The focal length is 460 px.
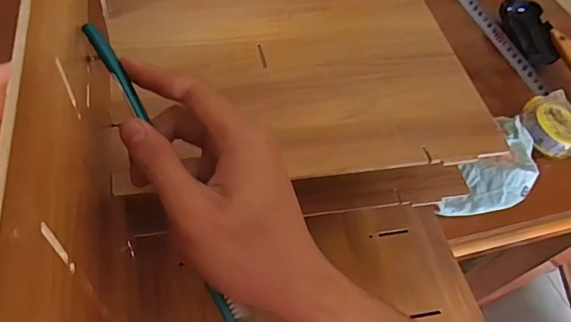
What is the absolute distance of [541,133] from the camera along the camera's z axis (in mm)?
508

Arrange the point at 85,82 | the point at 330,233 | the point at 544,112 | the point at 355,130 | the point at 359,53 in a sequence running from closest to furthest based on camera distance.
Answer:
the point at 85,82, the point at 355,130, the point at 359,53, the point at 330,233, the point at 544,112

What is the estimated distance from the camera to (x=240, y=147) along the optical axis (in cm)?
22.7

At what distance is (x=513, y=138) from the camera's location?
1.630 ft

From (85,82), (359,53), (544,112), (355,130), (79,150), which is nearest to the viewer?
(79,150)

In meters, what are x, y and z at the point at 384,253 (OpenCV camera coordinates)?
(0.088, 0.083, 0.424)

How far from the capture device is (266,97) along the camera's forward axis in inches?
13.29

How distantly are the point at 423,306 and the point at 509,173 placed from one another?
0.500ft

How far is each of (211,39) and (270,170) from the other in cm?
17.9

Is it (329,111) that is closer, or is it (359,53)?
(329,111)

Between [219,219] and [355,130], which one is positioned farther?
[355,130]

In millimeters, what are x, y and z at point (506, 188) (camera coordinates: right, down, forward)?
(206, 26, 455)

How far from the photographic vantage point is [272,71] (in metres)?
0.36

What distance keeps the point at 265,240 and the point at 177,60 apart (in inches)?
7.12

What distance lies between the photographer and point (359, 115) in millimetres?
346

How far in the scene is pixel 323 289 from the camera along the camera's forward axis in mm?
230

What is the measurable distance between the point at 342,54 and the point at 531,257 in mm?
599

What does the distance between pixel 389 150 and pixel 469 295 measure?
168 mm

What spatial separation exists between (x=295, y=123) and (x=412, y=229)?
0.18 meters

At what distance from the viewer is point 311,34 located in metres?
0.38

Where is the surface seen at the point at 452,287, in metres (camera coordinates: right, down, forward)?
(0.143, 0.110, 0.413)

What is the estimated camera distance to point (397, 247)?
0.43m

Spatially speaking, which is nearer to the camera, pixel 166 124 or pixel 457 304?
pixel 166 124
